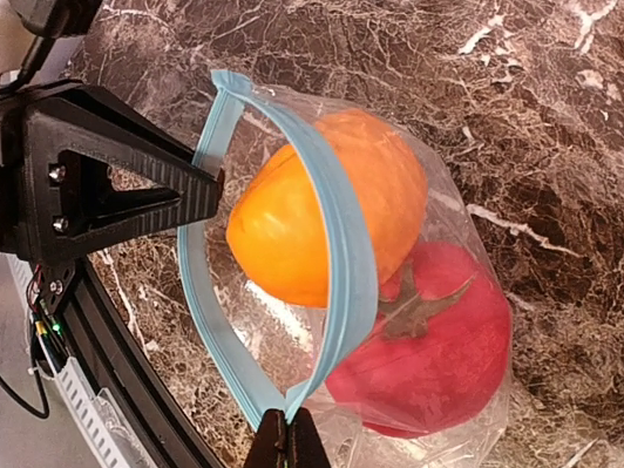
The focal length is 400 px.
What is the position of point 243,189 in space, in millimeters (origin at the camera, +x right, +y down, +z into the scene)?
(-45, -29, 261)

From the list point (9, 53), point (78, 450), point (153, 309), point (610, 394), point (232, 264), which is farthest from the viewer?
point (78, 450)

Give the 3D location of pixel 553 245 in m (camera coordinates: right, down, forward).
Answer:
(0.122, 0.007, 0.178)

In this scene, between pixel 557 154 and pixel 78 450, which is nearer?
pixel 557 154

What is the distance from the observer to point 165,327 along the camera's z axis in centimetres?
27.3

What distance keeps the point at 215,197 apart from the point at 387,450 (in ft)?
0.53

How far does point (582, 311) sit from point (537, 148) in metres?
0.09

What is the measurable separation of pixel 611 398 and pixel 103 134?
0.26m

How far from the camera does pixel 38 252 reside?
0.448 feet

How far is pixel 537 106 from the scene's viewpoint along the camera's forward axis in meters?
0.19

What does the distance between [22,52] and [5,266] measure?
1.341 ft

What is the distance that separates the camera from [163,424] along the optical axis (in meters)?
0.26

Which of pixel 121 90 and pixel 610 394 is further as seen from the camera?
pixel 121 90

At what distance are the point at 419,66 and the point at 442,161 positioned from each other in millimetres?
62

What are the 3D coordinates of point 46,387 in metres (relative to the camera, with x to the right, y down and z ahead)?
(-0.271, 0.162, 0.331)

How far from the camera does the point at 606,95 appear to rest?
0.17 metres

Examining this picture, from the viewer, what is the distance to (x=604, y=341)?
16.0 centimetres

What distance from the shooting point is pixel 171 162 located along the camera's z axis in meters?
0.14

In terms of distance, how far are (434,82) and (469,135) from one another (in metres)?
0.04

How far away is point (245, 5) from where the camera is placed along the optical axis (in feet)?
0.94

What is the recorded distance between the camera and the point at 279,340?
0.23m

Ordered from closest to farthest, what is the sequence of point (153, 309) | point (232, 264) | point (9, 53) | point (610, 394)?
point (9, 53)
point (610, 394)
point (232, 264)
point (153, 309)
